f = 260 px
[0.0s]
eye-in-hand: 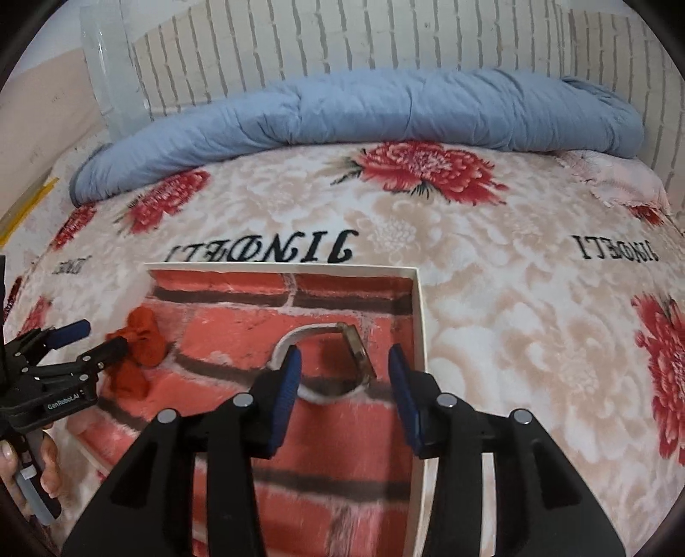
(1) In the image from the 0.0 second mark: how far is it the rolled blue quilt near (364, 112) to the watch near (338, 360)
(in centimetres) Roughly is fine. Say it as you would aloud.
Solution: fifty centimetres
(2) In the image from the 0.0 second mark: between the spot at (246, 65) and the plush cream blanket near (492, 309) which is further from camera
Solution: the spot at (246, 65)
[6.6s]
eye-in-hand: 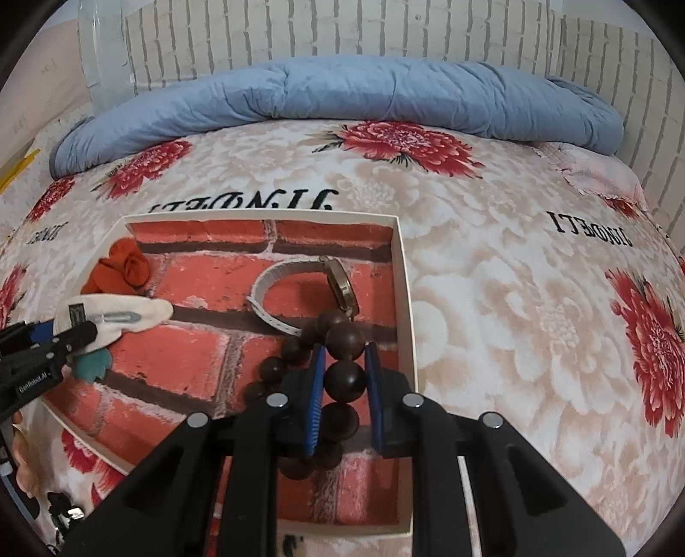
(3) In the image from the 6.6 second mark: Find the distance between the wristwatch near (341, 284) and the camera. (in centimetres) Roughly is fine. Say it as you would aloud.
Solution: seventeen centimetres
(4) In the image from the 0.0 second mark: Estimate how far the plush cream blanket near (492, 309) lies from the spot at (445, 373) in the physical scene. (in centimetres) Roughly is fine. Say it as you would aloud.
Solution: eight centimetres
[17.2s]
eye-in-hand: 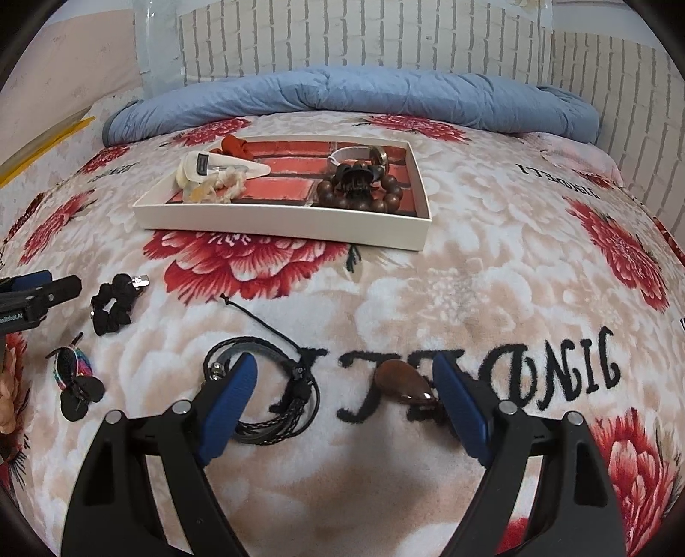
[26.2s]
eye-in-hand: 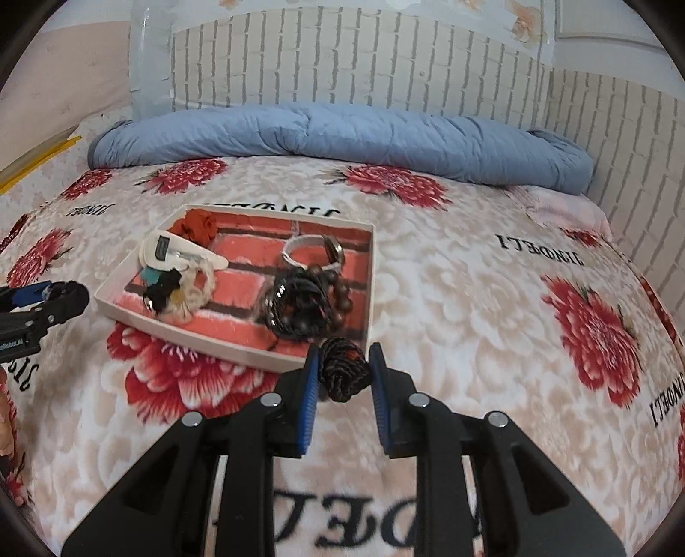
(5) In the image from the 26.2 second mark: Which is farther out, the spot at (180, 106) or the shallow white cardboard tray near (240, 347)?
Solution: the spot at (180, 106)
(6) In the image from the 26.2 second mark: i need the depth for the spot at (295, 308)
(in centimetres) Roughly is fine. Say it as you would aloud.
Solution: twenty-five centimetres
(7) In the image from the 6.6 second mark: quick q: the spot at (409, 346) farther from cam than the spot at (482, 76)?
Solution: no
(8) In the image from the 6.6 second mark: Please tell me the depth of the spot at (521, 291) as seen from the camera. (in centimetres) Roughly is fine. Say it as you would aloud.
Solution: twenty centimetres
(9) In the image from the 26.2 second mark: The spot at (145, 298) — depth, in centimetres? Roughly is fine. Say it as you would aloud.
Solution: twenty-four centimetres
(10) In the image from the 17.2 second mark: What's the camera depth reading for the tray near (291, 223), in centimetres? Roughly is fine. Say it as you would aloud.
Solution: twenty-three centimetres
